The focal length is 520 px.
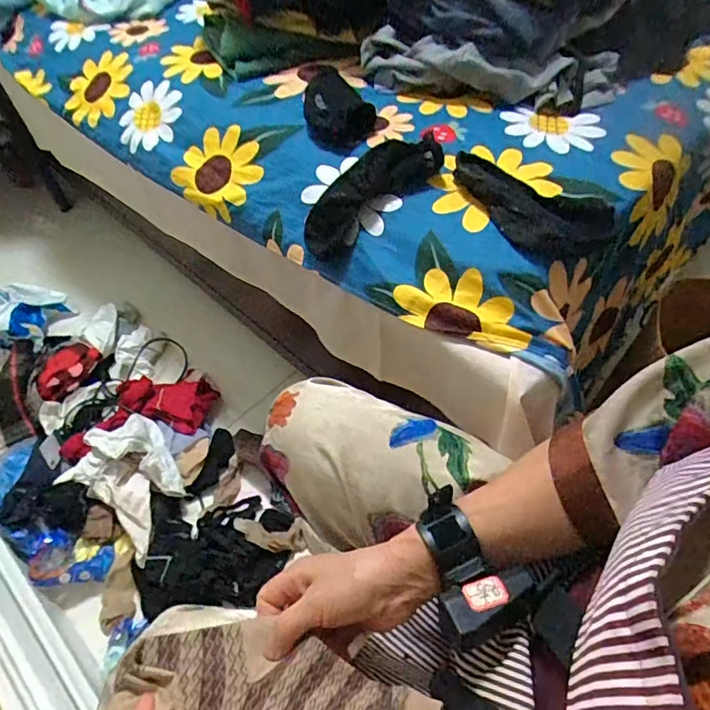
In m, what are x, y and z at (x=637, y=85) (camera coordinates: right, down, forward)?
(0.409, -0.392, 0.749)

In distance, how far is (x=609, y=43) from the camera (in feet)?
2.588

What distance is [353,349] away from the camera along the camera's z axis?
2.265 ft

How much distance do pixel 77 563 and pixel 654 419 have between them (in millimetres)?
894

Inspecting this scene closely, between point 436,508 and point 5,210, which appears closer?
point 436,508

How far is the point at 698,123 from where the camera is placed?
0.703 meters

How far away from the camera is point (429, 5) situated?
26.71 inches

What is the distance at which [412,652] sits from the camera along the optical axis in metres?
0.448

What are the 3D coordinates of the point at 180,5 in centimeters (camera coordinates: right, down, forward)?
(-35.9, -71.9, 106.3)

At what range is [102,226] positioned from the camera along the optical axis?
1631mm

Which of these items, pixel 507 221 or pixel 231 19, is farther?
pixel 231 19

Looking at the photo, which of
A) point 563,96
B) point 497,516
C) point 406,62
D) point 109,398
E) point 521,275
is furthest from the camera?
point 109,398

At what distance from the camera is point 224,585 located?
2.742ft

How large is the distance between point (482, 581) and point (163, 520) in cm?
73.6

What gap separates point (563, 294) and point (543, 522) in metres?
0.284

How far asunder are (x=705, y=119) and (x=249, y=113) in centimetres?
64.3

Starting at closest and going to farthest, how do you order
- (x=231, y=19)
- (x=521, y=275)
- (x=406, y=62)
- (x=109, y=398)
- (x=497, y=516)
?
(x=497, y=516)
(x=521, y=275)
(x=406, y=62)
(x=231, y=19)
(x=109, y=398)

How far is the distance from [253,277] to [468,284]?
1.331 ft

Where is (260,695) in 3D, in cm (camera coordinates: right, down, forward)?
(-6.3, 23.0, 34.8)

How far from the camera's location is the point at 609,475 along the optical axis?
36.0 centimetres

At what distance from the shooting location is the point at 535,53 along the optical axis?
2.238 feet

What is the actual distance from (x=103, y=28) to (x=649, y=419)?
1.161 metres
